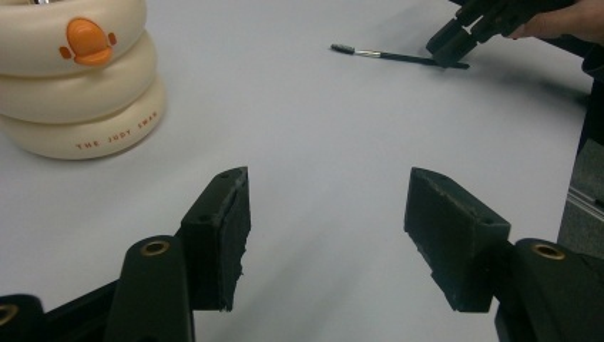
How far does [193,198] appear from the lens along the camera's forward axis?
0.21 metres

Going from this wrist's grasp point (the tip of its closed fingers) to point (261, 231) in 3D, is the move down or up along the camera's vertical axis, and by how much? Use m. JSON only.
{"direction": "down", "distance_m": 0.031}

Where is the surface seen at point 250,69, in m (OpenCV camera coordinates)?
(-0.051, -0.099, 0.300)

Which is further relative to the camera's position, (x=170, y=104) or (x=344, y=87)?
(x=344, y=87)

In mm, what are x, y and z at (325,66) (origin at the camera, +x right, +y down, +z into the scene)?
(24, -110, 323)

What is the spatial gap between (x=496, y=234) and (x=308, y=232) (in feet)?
0.47

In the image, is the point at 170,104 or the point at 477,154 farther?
the point at 477,154

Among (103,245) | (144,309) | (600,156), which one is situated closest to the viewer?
(144,309)

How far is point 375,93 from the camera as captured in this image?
309 mm

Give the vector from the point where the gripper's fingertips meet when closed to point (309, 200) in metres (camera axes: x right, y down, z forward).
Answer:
(-0.004, 0.013, 0.107)

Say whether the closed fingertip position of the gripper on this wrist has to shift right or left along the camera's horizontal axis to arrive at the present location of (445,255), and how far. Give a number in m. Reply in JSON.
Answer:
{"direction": "right", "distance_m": 0.028}

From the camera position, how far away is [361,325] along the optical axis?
0.574 feet

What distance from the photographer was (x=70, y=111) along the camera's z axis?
0.561 feet

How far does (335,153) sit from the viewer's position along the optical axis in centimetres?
25.1

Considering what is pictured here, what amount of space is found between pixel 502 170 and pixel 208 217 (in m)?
0.28

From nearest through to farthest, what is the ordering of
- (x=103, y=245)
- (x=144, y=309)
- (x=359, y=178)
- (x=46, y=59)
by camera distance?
1. (x=144, y=309)
2. (x=46, y=59)
3. (x=103, y=245)
4. (x=359, y=178)

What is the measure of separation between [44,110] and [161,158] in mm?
71

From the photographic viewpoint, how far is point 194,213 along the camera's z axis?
74 mm

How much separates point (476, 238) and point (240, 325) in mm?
137

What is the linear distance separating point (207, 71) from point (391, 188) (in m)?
0.20

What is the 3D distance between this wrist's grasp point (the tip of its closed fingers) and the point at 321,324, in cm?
9.8

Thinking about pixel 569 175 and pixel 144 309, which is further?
pixel 569 175

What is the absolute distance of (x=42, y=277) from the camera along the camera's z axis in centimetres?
16.3

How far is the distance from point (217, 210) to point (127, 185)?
15.9 centimetres

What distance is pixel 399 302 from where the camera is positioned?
0.19 metres

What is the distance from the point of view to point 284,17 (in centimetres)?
37.2

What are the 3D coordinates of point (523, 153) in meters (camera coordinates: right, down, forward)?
(0.210, -0.017, 0.291)
